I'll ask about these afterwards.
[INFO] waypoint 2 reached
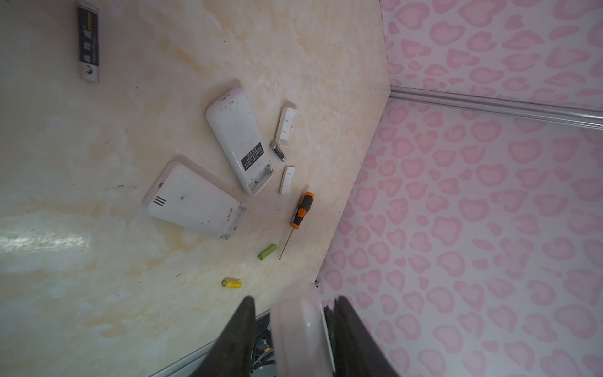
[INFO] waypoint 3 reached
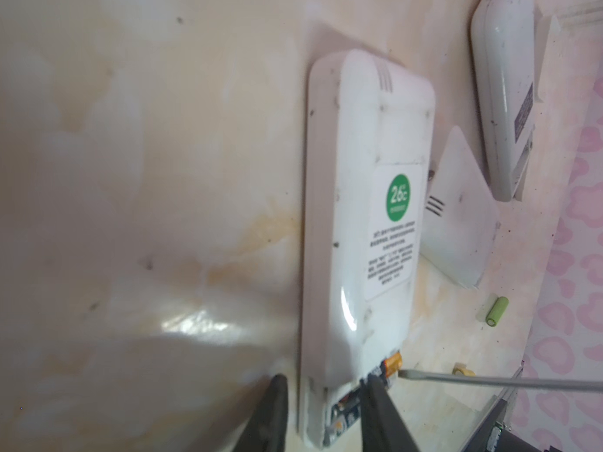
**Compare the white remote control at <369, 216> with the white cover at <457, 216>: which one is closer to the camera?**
the white remote control

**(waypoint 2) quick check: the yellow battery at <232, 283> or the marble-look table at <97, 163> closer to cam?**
the marble-look table

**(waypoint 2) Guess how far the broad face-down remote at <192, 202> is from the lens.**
0.224 m

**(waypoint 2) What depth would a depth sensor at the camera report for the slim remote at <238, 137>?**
0.244 m

